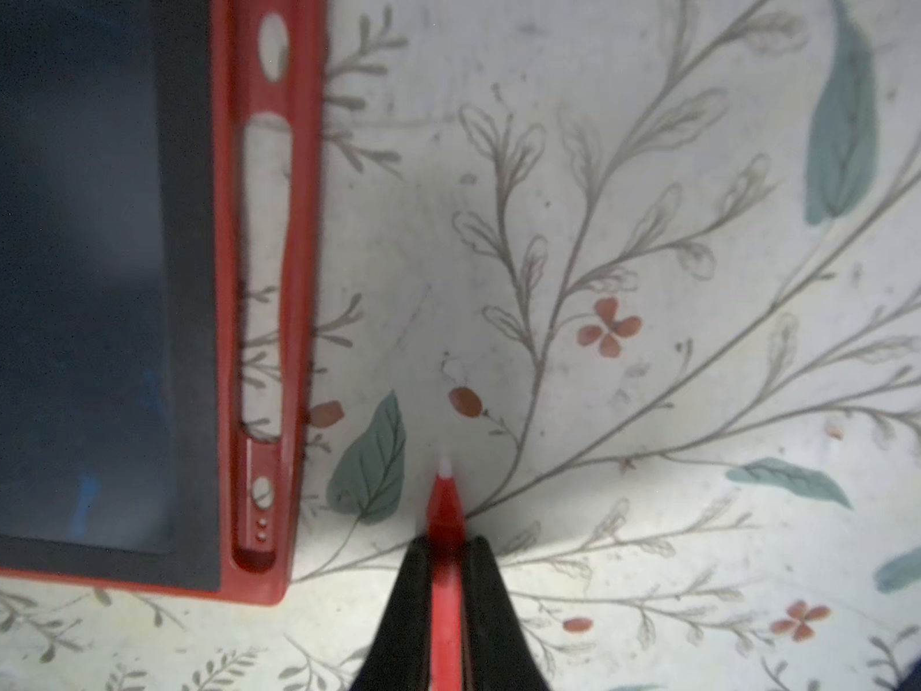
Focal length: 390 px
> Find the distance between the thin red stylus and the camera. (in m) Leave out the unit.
0.092
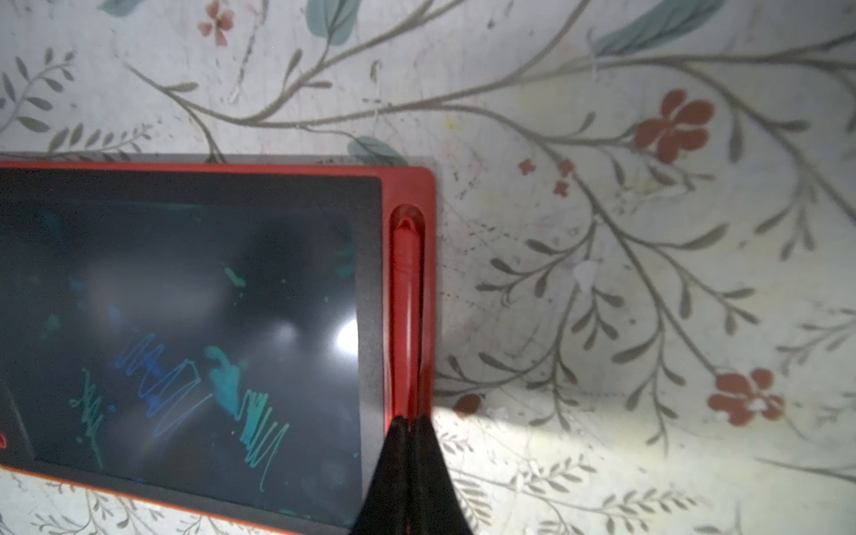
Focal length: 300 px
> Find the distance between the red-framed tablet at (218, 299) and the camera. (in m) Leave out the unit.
0.104
